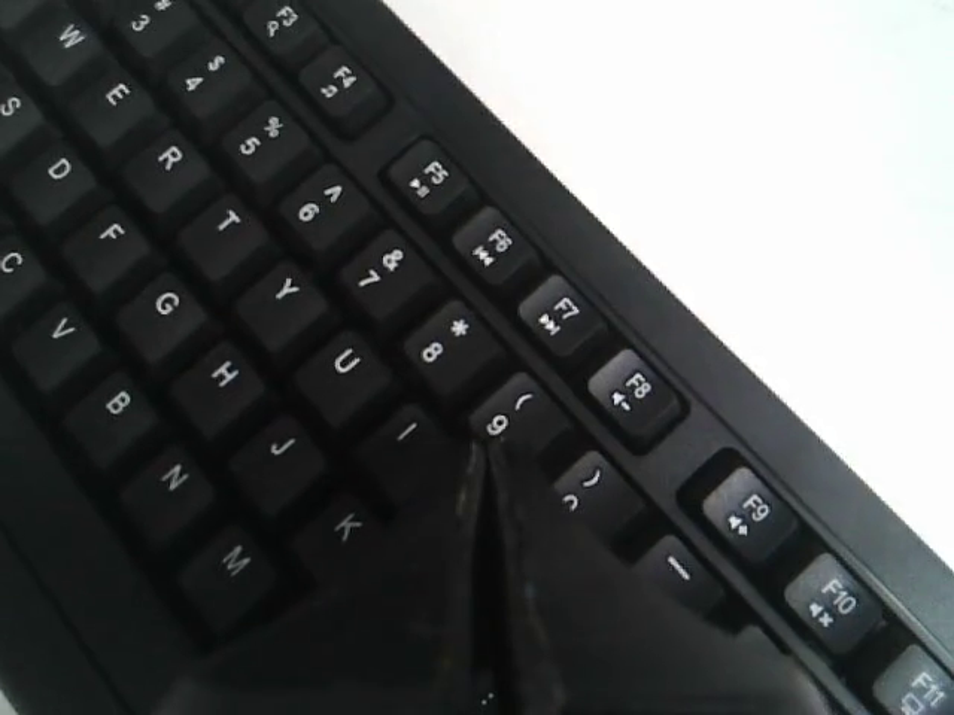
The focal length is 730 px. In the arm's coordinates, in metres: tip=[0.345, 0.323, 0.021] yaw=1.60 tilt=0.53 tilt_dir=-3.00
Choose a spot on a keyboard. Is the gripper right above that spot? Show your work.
Keyboard: pixel (289, 268)
Spot straight below the gripper: (487, 527)
Error right in the picture ≈ -0.040 m
Error up in the picture ≈ 0.048 m
Picture right, in the arm's axes = (cos(yaw), sin(yaw)) = (cos(1.60), sin(1.60)) = (-0.029, 1.000)
Picture up, in the arm's axes = (-sin(yaw), cos(yaw)) = (-1.000, -0.029)
Move = error right × picture right + error up × picture up = -0.040 × (-0.029, 1.000) + 0.048 × (-1.000, -0.029) = (-0.047, -0.041) m
New position = tip + move = (0.345, 0.323) + (-0.047, -0.041) = (0.298, 0.282) m
Length of the move = √((-0.047)² + (-0.041)²) = 0.062 m
Lined up (within 0.02 m)? 0.062 ≥ 0.02, so no
